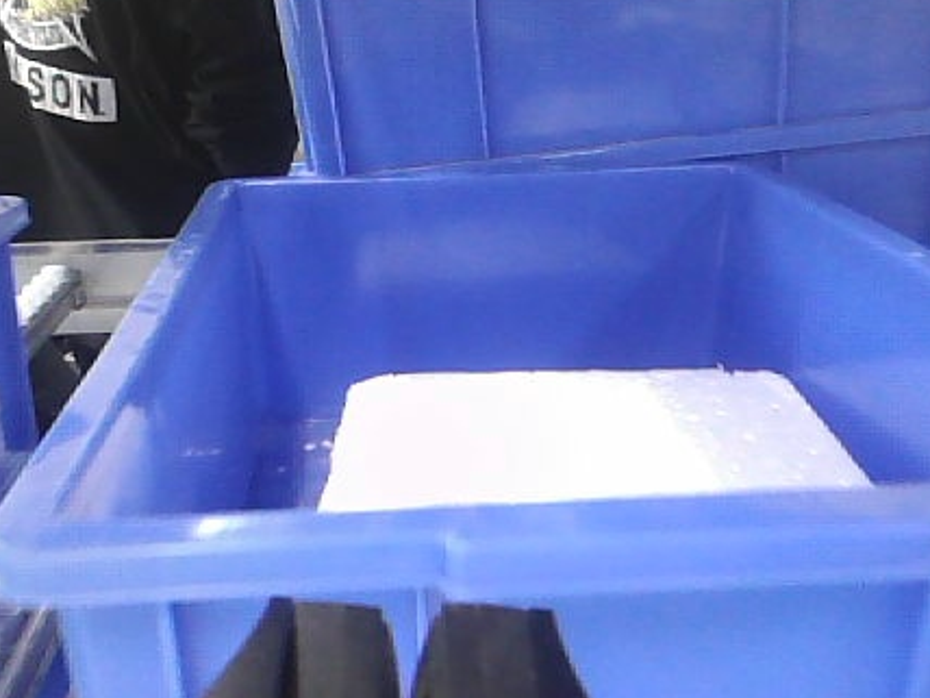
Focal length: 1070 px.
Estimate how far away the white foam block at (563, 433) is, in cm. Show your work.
True size ≈ 23.7 cm
Endpoints: (332, 445), (823, 421)
Size in pixels = √((823 - 332)² + (445 - 421)²) = 492 px
Distance = focal length × true size / size in pixels = 1070 × 23.7 / 492 = 51.5 cm
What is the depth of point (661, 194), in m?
0.680
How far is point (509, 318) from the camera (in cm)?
70.7
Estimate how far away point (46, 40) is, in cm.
106.0
